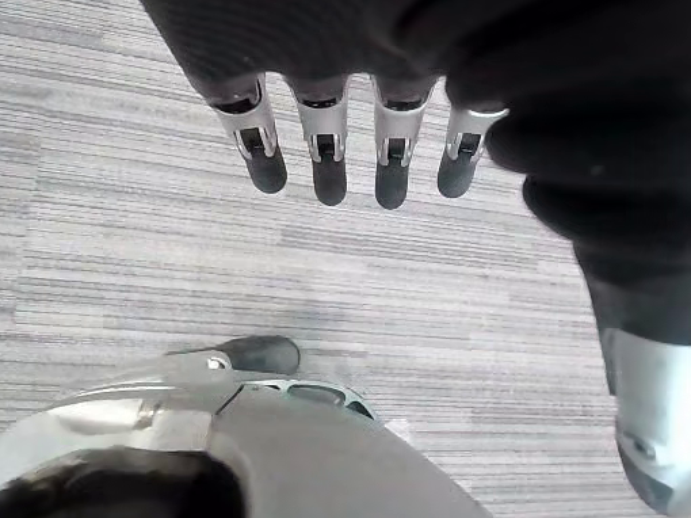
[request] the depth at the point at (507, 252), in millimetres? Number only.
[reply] 701
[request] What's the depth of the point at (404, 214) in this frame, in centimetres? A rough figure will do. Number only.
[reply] 67
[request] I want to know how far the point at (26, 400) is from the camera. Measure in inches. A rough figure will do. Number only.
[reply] 20
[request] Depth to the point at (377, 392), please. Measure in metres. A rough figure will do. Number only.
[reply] 0.59
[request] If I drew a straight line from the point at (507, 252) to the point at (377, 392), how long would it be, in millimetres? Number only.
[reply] 332
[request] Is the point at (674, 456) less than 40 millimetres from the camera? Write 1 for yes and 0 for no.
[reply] 0
